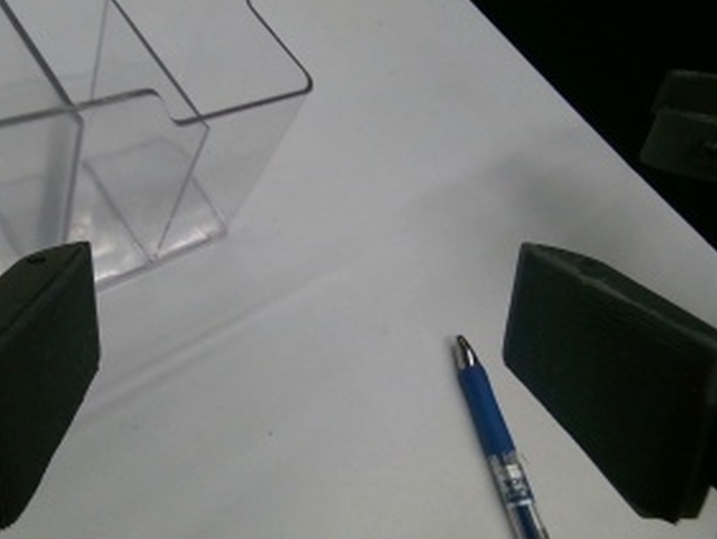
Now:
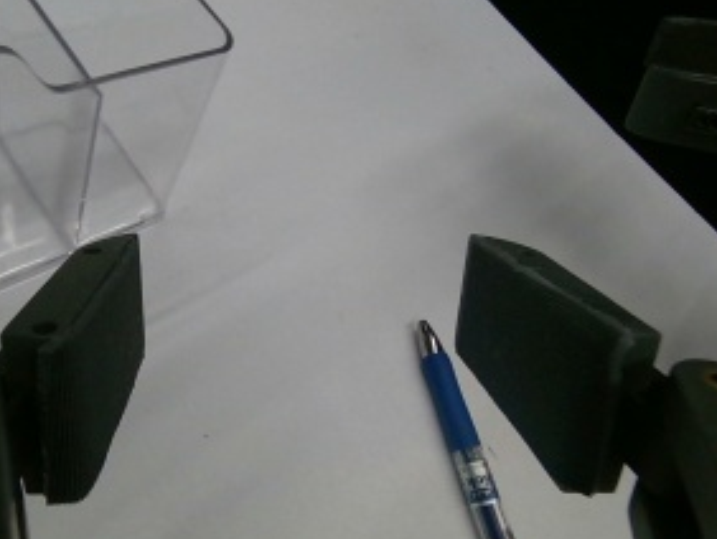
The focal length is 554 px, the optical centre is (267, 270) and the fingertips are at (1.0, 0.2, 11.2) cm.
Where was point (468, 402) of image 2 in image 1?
[504, 411]
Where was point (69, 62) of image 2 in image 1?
[180, 97]
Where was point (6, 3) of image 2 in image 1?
[113, 36]
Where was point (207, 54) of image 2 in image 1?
[292, 95]
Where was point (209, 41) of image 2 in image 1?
[294, 84]
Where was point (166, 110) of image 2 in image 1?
[251, 141]
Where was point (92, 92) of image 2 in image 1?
[202, 126]
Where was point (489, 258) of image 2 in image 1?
[546, 267]
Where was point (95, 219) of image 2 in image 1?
[171, 235]
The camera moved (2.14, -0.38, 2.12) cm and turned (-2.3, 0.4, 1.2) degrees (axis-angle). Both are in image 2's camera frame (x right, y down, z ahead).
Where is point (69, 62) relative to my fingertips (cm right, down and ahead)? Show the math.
Same point in image 1: (180, 97)
Lens distortion: small
Corrected for the turn = (180, 97) rotated by (2.3, -0.4, -1.2) degrees = (171, 74)
Shift in x = 171 - 69 = 102 px
Pixels from centre = 171 - 267 = -96 px
Depth = (focal length * move right - pixels from centre * move ahead) / shift = (554 * 2.14 - (-96) * 2.12) / 102 = (1185.56 - (-203.52)) / 102 = 1389.08 / 102 = 13.6 cm
Right of the camera = (x - centre x) * depth / focal length = (69 - 267) * 13.6 / 554 = -4.9 cm
Down from the camera = (y - centre y) * depth / focal length = (62 - 270) * 13.6 / 554 = -5.1 cm
Offset = (right, down, depth) - fingertips = (-4.9, -5.1, 13.6) - (1.0, 0.2, 11.2) = (-5.9, -5.3, 2.4) cm
Between the fingers? no
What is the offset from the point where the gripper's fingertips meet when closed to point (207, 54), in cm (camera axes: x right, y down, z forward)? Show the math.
Same point in image 1: (292, 95)
Lens distortion: small
Corrected for the turn = (292, 95) rotated by (2.3, -0.4, -1.2) degrees = (284, 70)
Shift in x = 284 - 207 = 77 px
Pixels from centre = 284 - 267 = 17 px
Depth = (focal length * move right - pixels from centre * move ahead) / shift = (554 * 2.14 - 17 * 2.12) / 77 = (1185.56 - 36.04) / 77 = 1149.52 / 77 = 14.9 cm
Right of the camera = (x - centre x) * depth / focal length = (207 - 267) * 14.9 / 554 = -1.6 cm
Down from the camera = (y - centre y) * depth / focal length = (54 - 270) * 14.9 / 554 = -5.8 cm
Offset = (right, down, depth) - fingertips = (-1.6, -5.8, 14.9) - (1.0, 0.2, 11.2) = (-2.6, -6.0, 3.7) cm
Between the fingers? no
